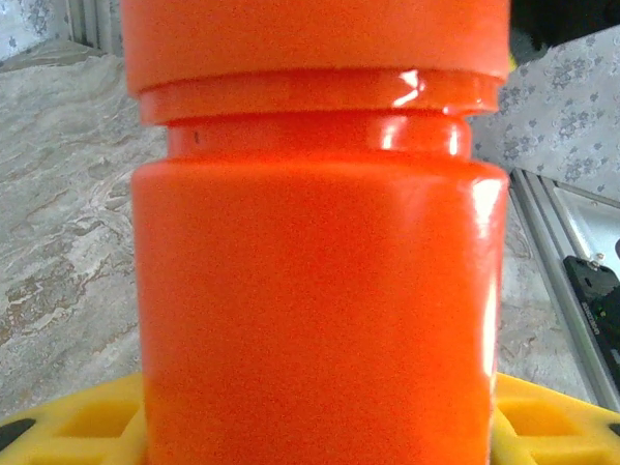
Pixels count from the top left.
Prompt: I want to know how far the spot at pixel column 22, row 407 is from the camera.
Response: That's 24.8cm.

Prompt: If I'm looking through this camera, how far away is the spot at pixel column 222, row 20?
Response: It's about 4.5cm away.

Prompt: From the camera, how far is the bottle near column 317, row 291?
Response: I'd say 4.7cm.

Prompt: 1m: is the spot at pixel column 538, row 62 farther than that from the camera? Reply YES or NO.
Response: NO

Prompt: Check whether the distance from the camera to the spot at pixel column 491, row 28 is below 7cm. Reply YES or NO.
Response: YES

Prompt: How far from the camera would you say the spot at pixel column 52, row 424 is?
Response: 6.2cm from the camera.

